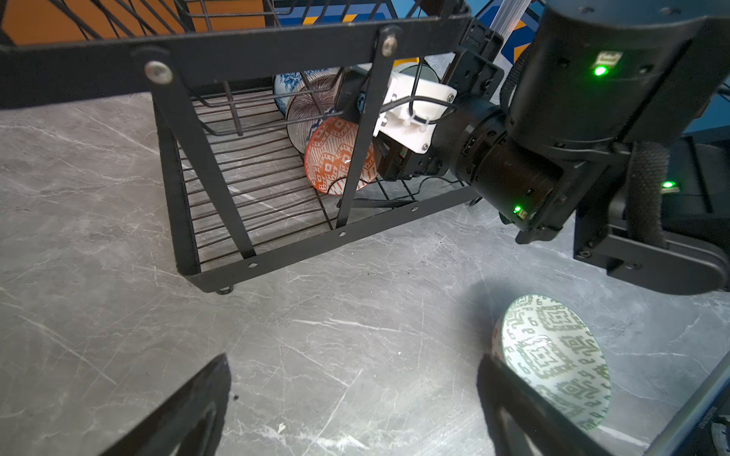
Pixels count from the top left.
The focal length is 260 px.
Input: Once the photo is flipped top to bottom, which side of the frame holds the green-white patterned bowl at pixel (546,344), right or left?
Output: right
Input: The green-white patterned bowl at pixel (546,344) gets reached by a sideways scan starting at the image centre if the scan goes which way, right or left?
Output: right
